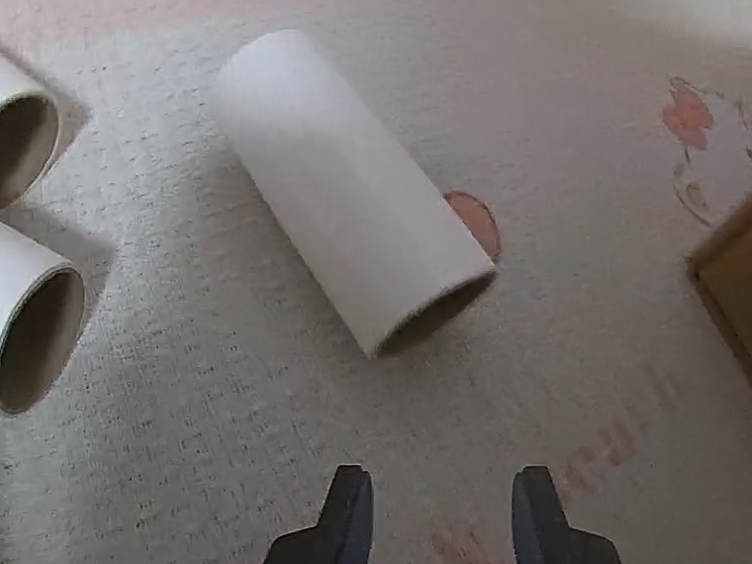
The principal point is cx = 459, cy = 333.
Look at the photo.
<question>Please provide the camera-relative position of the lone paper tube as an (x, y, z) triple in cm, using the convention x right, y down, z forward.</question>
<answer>-2.5, -3.6, 15.6</answer>
